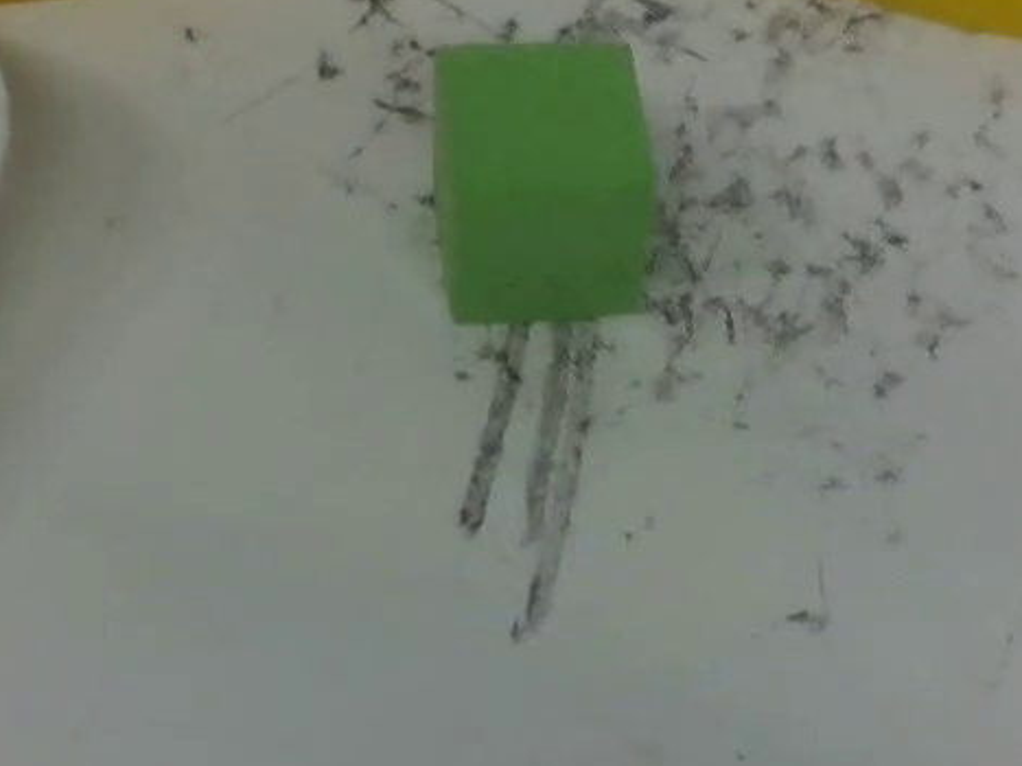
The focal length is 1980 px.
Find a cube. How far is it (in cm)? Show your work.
Pixel: (541, 156)
Endpoints: (543, 43), (549, 319)
Span in pixels = sqrt((549 - 543)**2 + (319 - 43)**2) = 276 px
Actual span ~ 4.7 cm
Distance from the camera = focal length * actual span / span in pixels = 1980 * 4.7 / 276 = 33.7 cm
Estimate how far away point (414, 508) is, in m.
0.336
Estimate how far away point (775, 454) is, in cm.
34.6
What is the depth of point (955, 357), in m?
0.359
